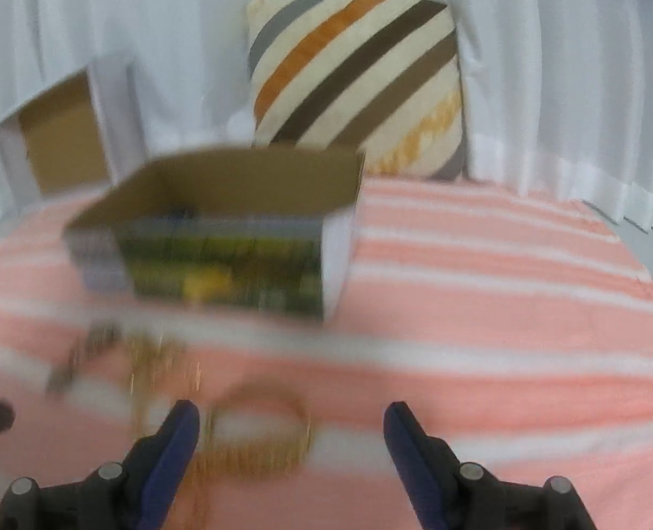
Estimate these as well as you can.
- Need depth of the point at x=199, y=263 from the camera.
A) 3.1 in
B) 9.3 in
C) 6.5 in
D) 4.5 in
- B
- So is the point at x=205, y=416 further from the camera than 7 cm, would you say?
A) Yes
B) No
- A
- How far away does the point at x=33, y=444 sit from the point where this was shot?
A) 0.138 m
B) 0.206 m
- A
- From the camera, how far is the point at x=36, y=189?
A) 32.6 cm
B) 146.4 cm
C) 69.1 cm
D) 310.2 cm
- C
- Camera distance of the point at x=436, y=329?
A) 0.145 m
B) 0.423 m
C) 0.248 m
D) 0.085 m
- C
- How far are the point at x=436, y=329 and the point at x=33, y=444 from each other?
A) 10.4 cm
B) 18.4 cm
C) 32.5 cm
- C
